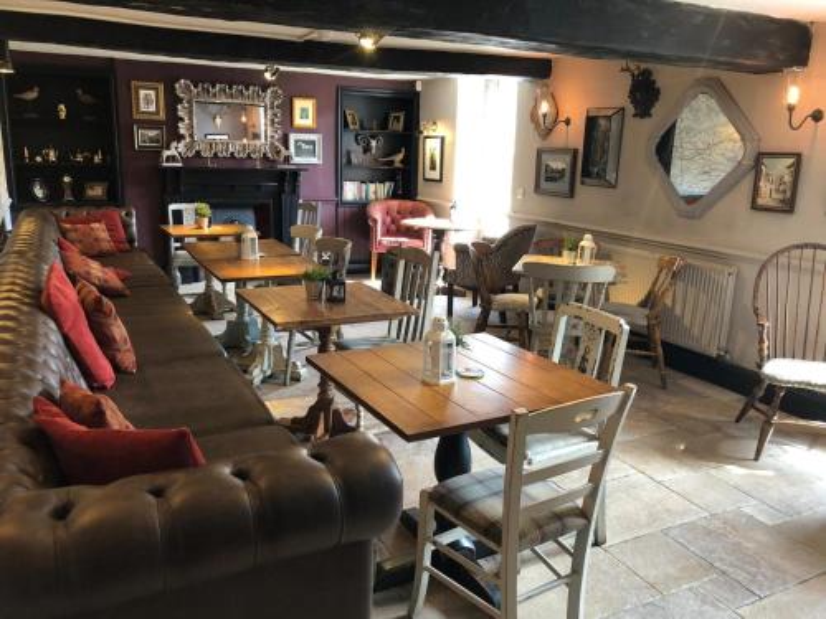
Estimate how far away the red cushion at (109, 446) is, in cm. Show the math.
Edges: (36, 424), (205, 462)
Physical span: about 38.0 cm
Span in the image = sqrt((205 - 36)^2 + (462 - 424)^2) = 173 px
Focal length: about 680 px
Distance = focal length * physical span / span in the image = 680 * 38.0 / 173 = 149.4 cm
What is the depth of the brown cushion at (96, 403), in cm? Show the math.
Edges: (58, 398), (134, 426)
Physical span: about 20.9 cm
Span in the image = sqrt((134 - 58)^2 + (426 - 398)^2) = 81 px
Distance = focal length * physical span / span in the image = 680 * 20.9 / 81 = 175.5 cm
